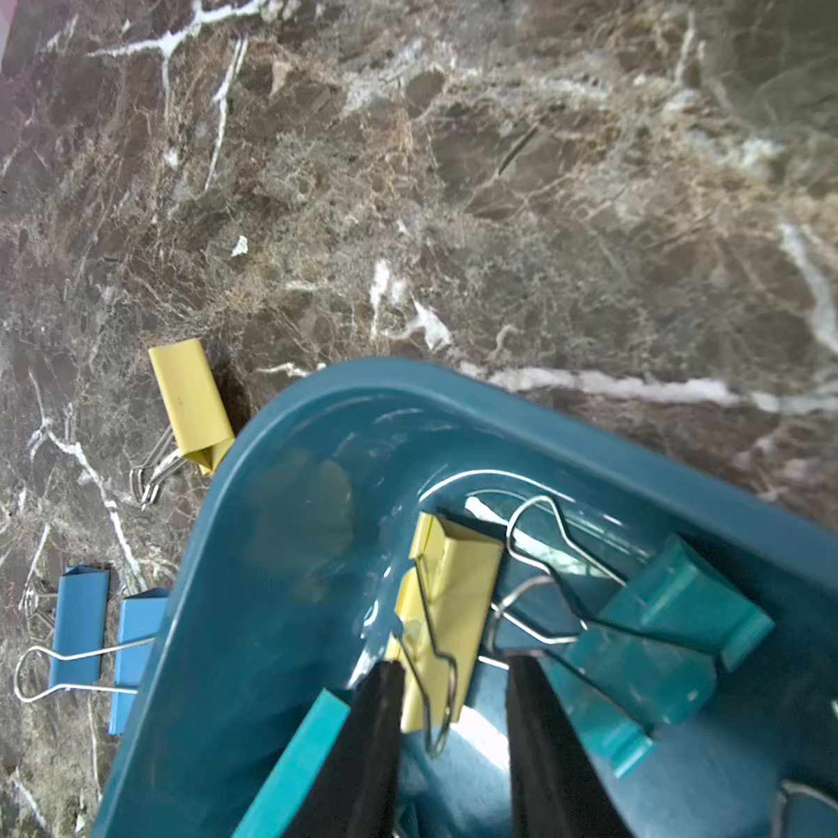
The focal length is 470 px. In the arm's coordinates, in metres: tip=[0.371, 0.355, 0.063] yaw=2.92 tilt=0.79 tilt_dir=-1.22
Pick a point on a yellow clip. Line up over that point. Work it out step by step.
Yellow clip: at (197, 417)
Going straight down, the gripper lands at: (522, 639)
Offset right in the image ≈ -0.129 m
Offset up in the image ≈ 0.066 m
Image right, in the arm's axes = (cos(yaw), sin(yaw)) = (cos(2.92), sin(2.92)) = (-0.976, 0.220)
Image up, in the arm's axes = (-sin(yaw), cos(yaw)) = (-0.220, -0.976)
Move = offset right * image right + offset up * image up = -0.129 * (-0.976, 0.220) + 0.066 * (-0.220, -0.976) = (0.111, -0.093) m
New position = tip + move = (0.371, 0.355) + (0.111, -0.093) = (0.482, 0.262) m
Length of the move = sqrt(0.111^2 + (-0.093)^2) = 0.145 m
Lined up to begin with (within 0.02 m)? 0.145 >= 0.02, so no
